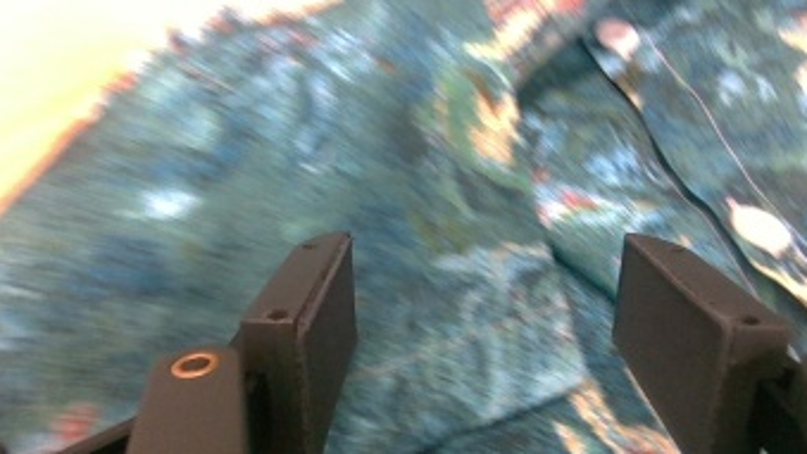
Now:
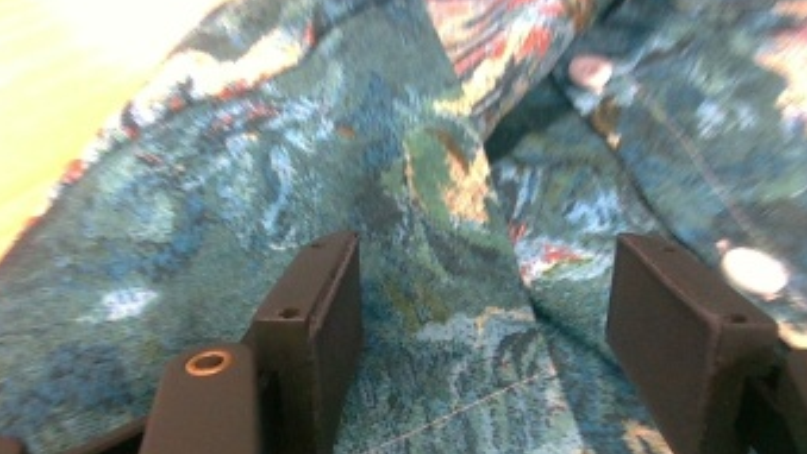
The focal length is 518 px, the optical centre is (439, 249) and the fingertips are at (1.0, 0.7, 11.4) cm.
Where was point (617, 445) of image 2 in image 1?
[619, 377]
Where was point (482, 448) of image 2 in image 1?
[490, 370]
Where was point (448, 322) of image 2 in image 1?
[467, 253]
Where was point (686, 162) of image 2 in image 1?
[706, 127]
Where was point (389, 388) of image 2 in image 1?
[404, 310]
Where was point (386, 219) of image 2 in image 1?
[416, 152]
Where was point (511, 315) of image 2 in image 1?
[527, 252]
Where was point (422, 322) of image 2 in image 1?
[442, 251]
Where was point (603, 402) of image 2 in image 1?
[608, 339]
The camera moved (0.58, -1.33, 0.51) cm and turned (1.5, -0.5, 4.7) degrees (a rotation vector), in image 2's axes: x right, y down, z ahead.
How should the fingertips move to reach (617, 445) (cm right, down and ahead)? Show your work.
Same point in image 1: (619, 377)
Lens distortion: small
Without the rotation = (619, 377) rotated by (-1.5, 0.5, -4.7) degrees = (636, 376)
Disparity in y = 376 - 445 = -69 px
Pixels from centre = 376 - 249 = 127 px
Depth = (focal length × move down - pixels from centre × move ahead) / disparity = (518 × (-1.33) - 127 × 0.51) / (-69) = (-688.94 - 64.77) / (-69) = -753.71 / (-69) = 10.9 cm
Right of the camera = (x - centre x) × depth / focal length = (617 - 439) × 10.9 / 518 = 3.7 cm
Down from the camera = (y - centre y) × depth / focal length = (445 - 249) × 10.9 / 518 = 4.1 cm
Offset = (right, down, depth) - fingertips = (3.7, 4.1, 10.9) - (1.0, 0.7, 11.4) = (2.7, 3.4, -0.5) cm
Between the fingers? no
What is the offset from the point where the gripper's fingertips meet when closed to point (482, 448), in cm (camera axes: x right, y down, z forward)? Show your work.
Same point in image 1: (490, 370)
Lens distortion: small
Without the rotation = (490, 370) rotated by (-1.5, 0.5, -4.7) degrees = (505, 380)
Disparity in y = 380 - 448 = -68 px
Pixels from centre = 380 - 249 = 131 px
Depth = (focal length × move down - pixels from centre × move ahead) / disparity = (518 × (-1.33) - 131 × 0.51) / (-68) = (-688.94 - 66.81) / (-68) = -755.75 / (-68) = 11.1 cm
Right of the camera = (x - centre x) × depth / focal length = (482 - 439) × 11.1 / 518 = 0.9 cm
Down from the camera = (y - centre y) × depth / focal length = (448 - 249) × 11.1 / 518 = 4.3 cm
Offset = (right, down, depth) - fingertips = (0.9, 4.3, 11.1) - (1.0, 0.7, 11.4) = (-0.1, 3.6, -0.3) cm
Between the fingers? no
